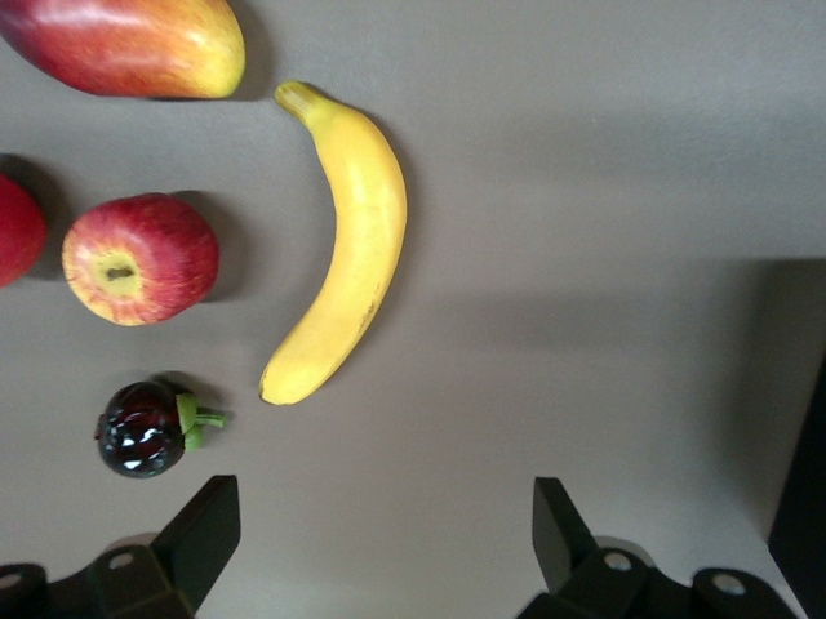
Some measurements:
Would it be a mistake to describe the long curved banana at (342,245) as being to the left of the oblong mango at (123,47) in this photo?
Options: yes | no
yes
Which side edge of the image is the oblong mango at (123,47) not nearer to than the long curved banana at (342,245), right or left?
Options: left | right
right
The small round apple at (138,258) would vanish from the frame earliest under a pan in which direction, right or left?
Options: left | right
right
